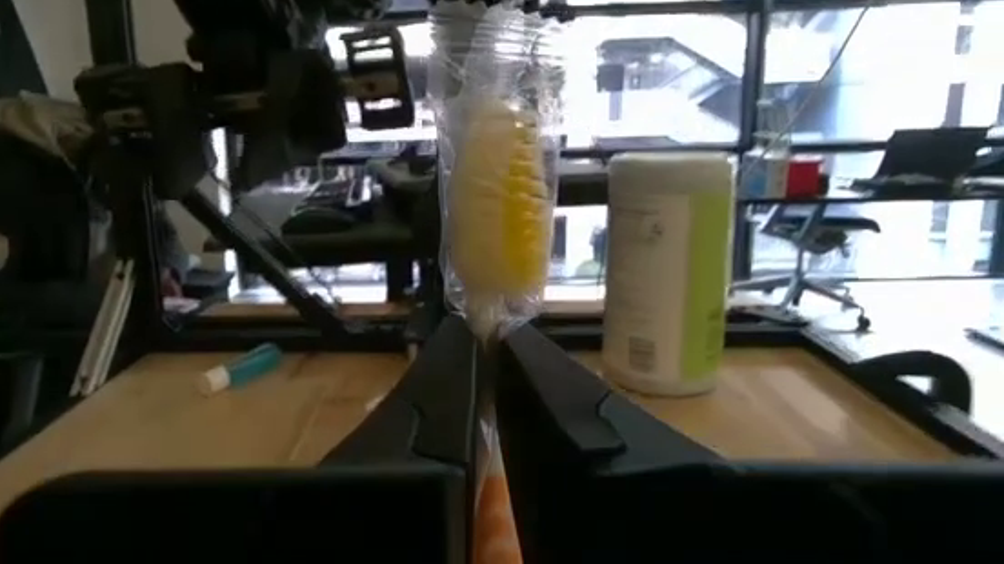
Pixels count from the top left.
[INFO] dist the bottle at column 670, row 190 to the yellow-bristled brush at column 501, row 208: 43.4 cm
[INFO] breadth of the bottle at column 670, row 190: 10.4 cm
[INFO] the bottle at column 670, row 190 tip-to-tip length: 21.4 cm
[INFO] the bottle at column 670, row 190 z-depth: 49.8 cm
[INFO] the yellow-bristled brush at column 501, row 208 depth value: 10.8 cm
